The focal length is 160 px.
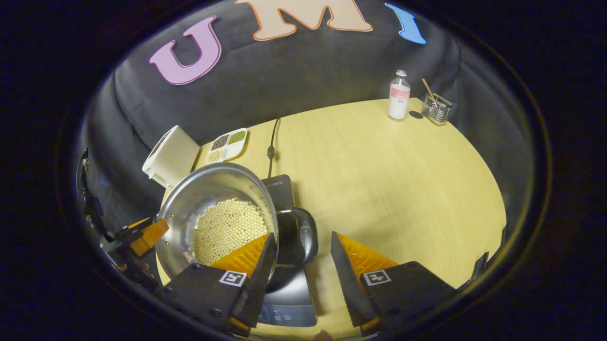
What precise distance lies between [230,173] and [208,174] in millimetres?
50

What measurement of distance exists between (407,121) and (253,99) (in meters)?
0.512

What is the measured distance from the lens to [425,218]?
0.711 ft

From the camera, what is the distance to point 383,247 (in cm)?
20.9

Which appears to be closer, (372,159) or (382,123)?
(372,159)

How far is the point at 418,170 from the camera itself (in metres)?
0.285

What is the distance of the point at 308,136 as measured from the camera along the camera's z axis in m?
0.421

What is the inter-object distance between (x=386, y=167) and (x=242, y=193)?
30.3 centimetres

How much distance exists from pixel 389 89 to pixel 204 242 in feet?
2.554

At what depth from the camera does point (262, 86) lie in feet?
1.275

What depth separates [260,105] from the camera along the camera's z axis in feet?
1.472

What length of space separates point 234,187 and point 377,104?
570mm

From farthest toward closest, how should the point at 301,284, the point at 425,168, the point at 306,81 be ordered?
the point at 306,81
the point at 425,168
the point at 301,284

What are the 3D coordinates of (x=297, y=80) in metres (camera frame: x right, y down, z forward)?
(-0.023, -0.332, 0.390)

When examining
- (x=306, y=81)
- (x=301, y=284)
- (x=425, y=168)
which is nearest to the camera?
(x=301, y=284)

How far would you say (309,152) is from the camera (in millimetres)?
381

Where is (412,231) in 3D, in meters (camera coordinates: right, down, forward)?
(0.199, 0.119, 0.211)

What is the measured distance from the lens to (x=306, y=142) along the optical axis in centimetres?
40.7

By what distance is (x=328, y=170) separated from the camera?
0.336 meters

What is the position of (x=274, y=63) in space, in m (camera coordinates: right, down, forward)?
(-0.086, -0.365, 0.326)

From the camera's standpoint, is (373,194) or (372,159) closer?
(373,194)

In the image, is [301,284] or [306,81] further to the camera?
[306,81]

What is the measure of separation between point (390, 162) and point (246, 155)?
0.385 m
